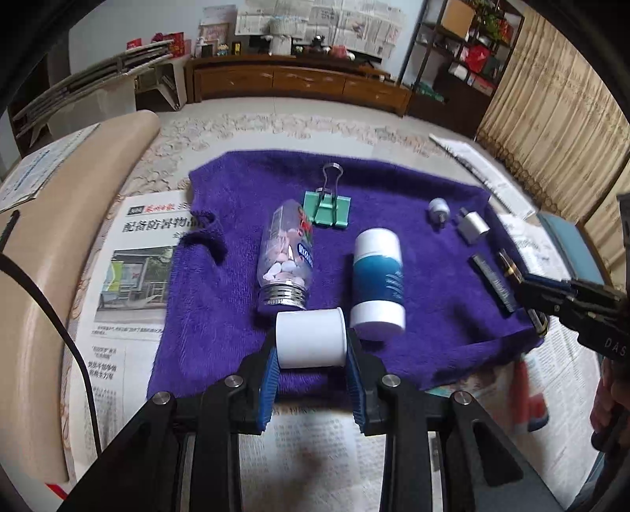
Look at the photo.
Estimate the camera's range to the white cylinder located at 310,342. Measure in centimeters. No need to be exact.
10 cm
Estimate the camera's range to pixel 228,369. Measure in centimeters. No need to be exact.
11 cm
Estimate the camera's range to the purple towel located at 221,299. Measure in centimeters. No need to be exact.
15 cm
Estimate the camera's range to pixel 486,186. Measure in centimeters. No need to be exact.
35 cm
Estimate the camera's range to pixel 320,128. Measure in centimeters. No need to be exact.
34 cm
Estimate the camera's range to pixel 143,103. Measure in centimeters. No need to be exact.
117 cm
